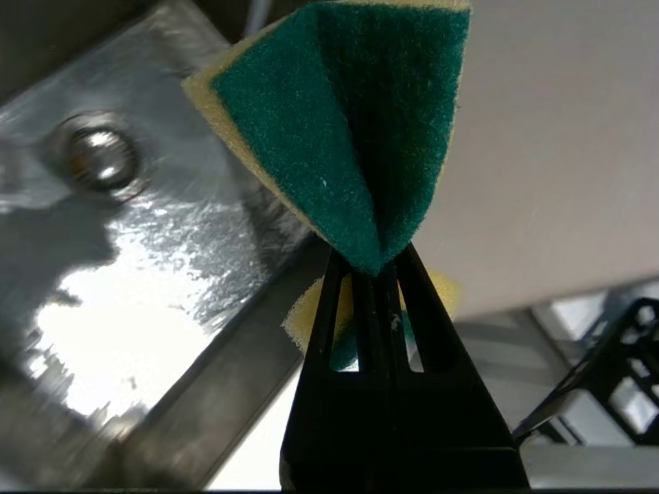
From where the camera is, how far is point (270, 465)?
0.41 m

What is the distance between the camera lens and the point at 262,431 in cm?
40.3

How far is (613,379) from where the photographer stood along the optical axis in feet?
1.81

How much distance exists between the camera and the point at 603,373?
55.0 centimetres

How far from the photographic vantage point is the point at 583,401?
0.54m

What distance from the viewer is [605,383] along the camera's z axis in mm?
547

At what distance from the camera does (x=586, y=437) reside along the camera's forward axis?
0.52 metres

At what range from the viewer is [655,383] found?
554 millimetres

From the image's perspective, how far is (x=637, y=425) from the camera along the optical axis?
548mm
